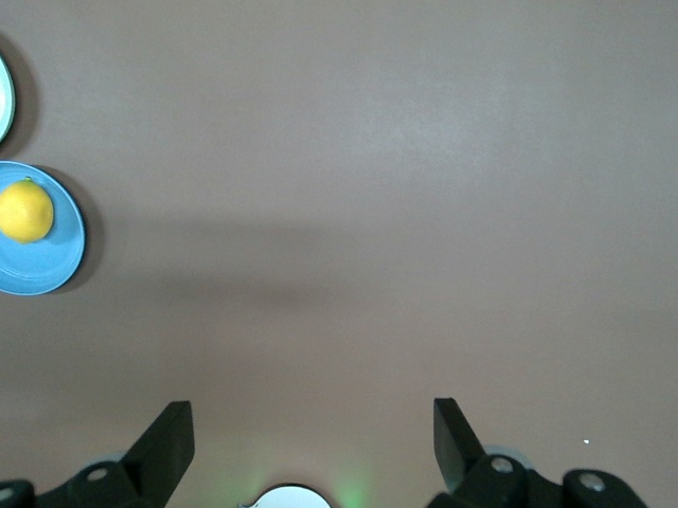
Query: Tell me the distance from the viewpoint to the blue plate near (x=59, y=254). Give it in mm. Reply in plain English.
Result: About 616 millimeters from the camera.
Query: So how far away from us is the lemon near (x=24, y=211) in this picture (mm)? Reply in plain English.
Result: 561 millimeters.
Query: which is deeper point (x=25, y=456) or point (x=525, y=24)
Reply in plain English.
Result: It would be point (x=25, y=456).
Query: Along the viewing direction, how far away is point (x=315, y=178) (mm)? Reply in plain English.
Result: 589 millimeters.
Query: Say the depth of point (x=262, y=120). Give it in mm. Reply in plain English.
Result: The camera is 574 millimeters from point (x=262, y=120).
Query: the depth at point (x=388, y=206) (mm)? Reply in plain English.
Result: Close to 595 millimeters.
Query: If I drew a straight line from the lemon near (x=24, y=211) to the blue plate near (x=59, y=254), how long would it be (mm)? Reply in plain English.
Result: 82 millimeters
Query: Tell me how far into the scene point (x=7, y=243) sits, measured from the camera. Give it in mm. Reply in plain English.
Result: 614 millimeters from the camera.
